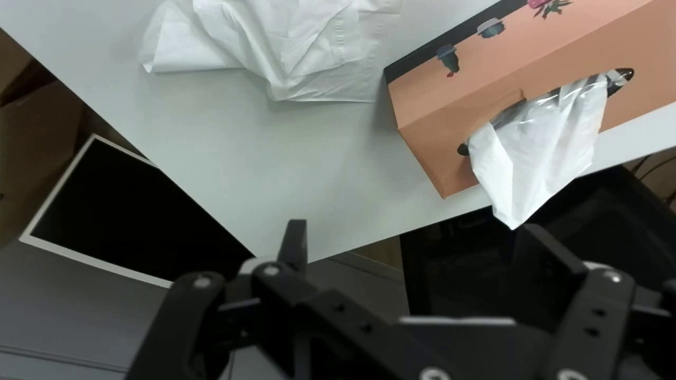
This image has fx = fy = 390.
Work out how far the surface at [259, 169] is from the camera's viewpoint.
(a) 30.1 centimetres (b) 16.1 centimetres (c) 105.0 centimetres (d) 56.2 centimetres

(d) 56.2 centimetres

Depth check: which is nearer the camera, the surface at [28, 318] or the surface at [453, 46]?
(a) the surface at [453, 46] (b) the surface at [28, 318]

(a) the surface at [453, 46]

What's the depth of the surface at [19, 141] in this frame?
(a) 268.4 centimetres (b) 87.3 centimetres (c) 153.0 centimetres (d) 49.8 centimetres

(b) 87.3 centimetres

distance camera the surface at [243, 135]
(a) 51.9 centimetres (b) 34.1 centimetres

(a) 51.9 centimetres

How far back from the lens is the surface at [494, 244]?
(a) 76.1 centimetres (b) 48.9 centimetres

(a) 76.1 centimetres

